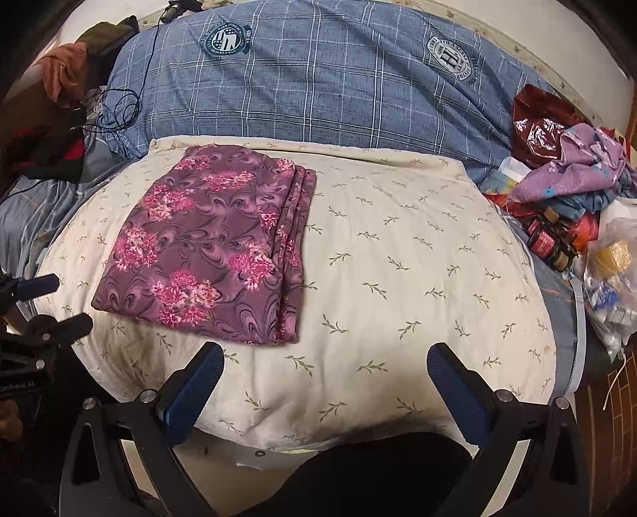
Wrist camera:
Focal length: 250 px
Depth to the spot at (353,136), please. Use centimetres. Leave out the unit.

46.5

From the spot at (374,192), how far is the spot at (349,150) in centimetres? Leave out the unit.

18.6

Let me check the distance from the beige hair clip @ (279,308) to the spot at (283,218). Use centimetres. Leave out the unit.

not in view

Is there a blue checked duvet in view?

yes

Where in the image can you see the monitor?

not visible

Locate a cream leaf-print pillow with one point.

(398,259)

